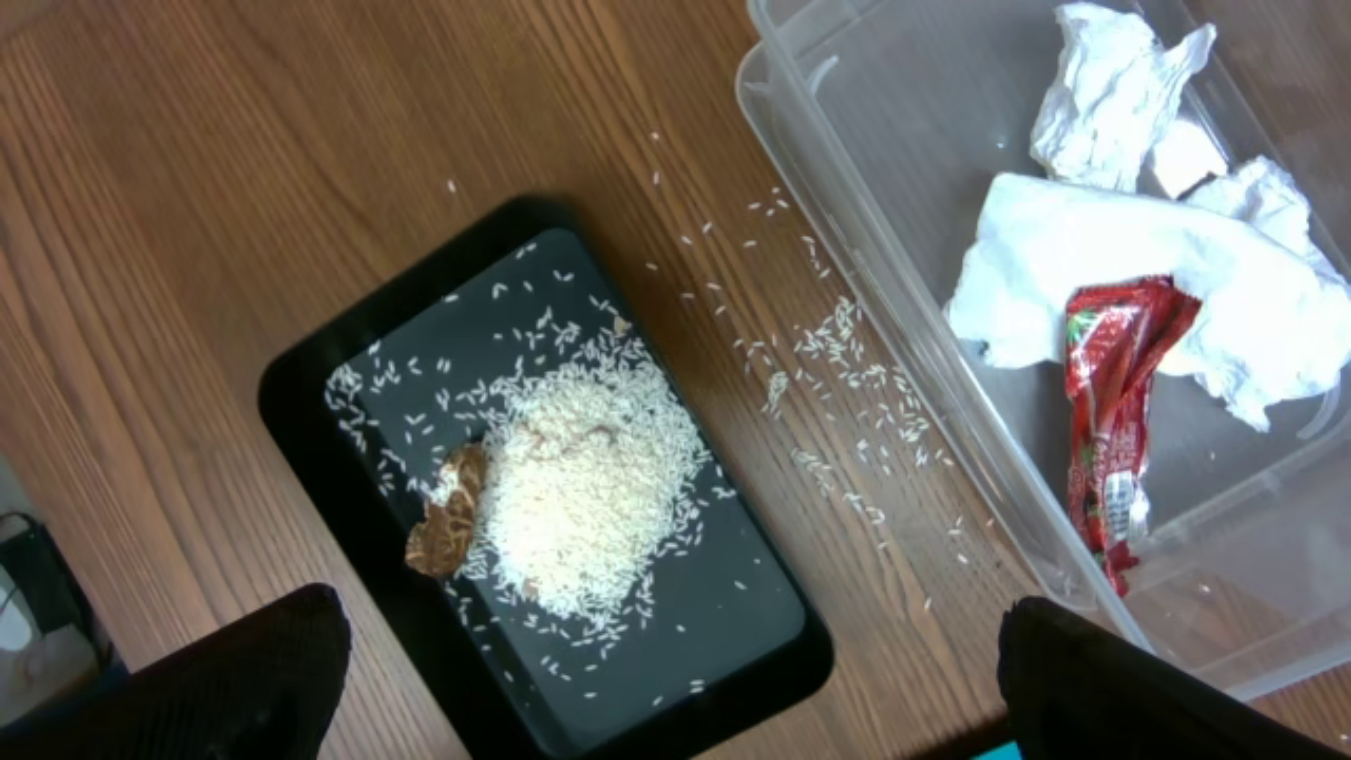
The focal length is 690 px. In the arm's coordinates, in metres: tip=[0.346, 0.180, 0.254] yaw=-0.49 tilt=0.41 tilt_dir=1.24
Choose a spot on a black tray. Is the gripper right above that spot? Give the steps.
Black tray: at (733, 634)
Going straight down, the gripper lands at: (711, 421)
Error right in the picture ≈ 0.013 m
Error up in the picture ≈ -0.112 m
Picture right, in the arm's axes = (cos(yaw), sin(yaw)) = (cos(-0.49), sin(-0.49)) = (0.882, -0.471)
Picture up, in the arm's axes = (-sin(yaw), cos(yaw)) = (0.471, 0.882)
Move = error right × picture right + error up × picture up = 0.013 × (0.882, -0.471) + (-0.112) × (0.471, 0.882) = (-0.041, -0.105) m
Target = tip + move = (0.346, 0.180) + (-0.041, -0.105) = (0.305, 0.075) m
Length of the move = √((-0.041)² + (-0.105)²) = 0.113 m
Lined up (within 0.02 m)? 0.113 ≥ 0.02, so no
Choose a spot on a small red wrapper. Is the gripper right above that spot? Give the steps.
Small red wrapper: at (1128, 319)
Going straight down, the gripper lands at: (711, 421)
Error right in the picture ≈ 0.182 m
Error up in the picture ≈ 0.053 m
Picture right, in the arm's axes = (cos(yaw), sin(yaw)) = (cos(-0.49), sin(-0.49)) = (0.882, -0.471)
Picture up, in the arm's axes = (-sin(yaw), cos(yaw)) = (0.471, 0.882)
Move = error right × picture right + error up × picture up = 0.182 × (0.882, -0.471) + 0.053 × (0.471, 0.882) = (0.185, -0.039) m
Target = tip + move = (0.346, 0.180) + (0.185, -0.039) = (0.531, 0.141) m
Length of the move = √(0.185² + (-0.039)²) = 0.189 m
Lined up (within 0.02 m)? 0.189 ≥ 0.02, so no
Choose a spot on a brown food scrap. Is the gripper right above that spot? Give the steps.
Brown food scrap: at (438, 539)
Going straight down, the gripper lands at: (711, 421)
Error right in the picture ≈ -0.137 m
Error up in the picture ≈ -0.060 m
Picture right, in the arm's axes = (cos(yaw), sin(yaw)) = (cos(-0.49), sin(-0.49)) = (0.882, -0.471)
Picture up, in the arm's axes = (-sin(yaw), cos(yaw)) = (0.471, 0.882)
Move = error right × picture right + error up × picture up = -0.137 × (0.882, -0.471) + (-0.060) × (0.471, 0.882) = (-0.149, 0.012) m
Target = tip + move = (0.346, 0.180) + (-0.149, 0.012) = (0.197, 0.192) m
Length of the move = √((-0.149)² + 0.012²) = 0.149 m
Lined up (within 0.02 m)? 0.149 ≥ 0.02, so no
